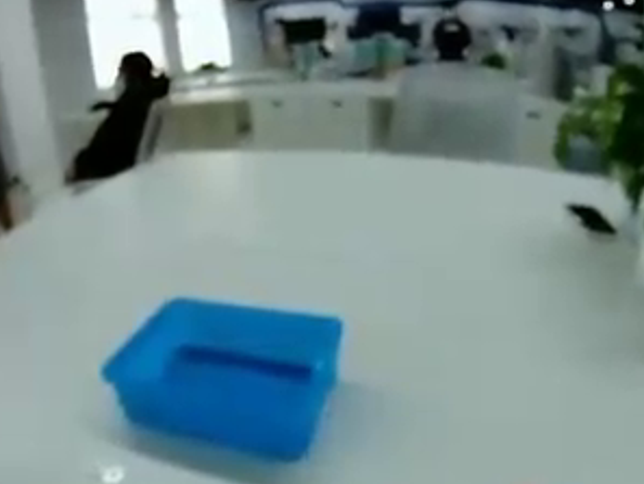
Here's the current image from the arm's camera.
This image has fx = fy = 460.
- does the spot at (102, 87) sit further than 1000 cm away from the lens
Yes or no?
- no
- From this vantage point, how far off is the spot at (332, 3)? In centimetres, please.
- 546 cm
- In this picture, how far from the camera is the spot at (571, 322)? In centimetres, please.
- 46 cm
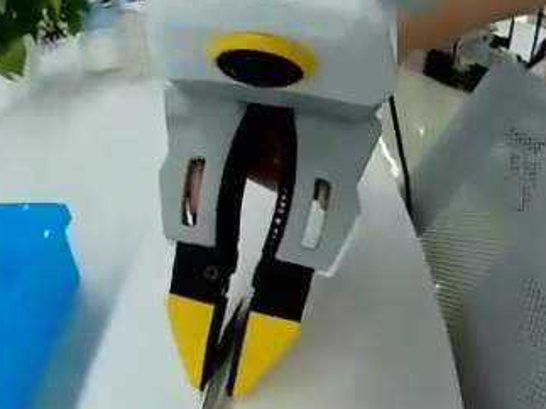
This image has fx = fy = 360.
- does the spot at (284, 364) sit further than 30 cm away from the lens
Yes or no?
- no
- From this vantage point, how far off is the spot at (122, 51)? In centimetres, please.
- 53 cm
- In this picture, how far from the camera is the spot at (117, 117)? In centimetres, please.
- 42 cm
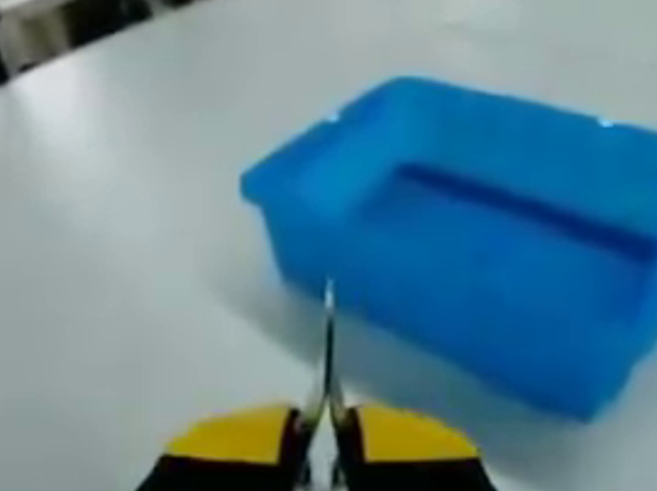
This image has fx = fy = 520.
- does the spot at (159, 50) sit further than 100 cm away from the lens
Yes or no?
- no
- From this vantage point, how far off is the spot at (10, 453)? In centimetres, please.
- 17 cm
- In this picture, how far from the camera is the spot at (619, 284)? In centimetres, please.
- 20 cm
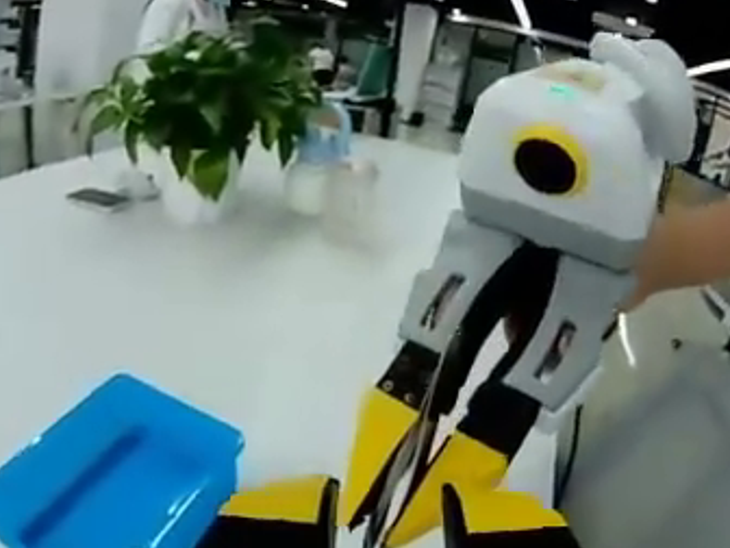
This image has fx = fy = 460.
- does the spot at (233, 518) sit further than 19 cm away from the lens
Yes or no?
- no
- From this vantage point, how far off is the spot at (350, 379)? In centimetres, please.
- 44 cm
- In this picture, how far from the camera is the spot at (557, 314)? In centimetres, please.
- 16 cm
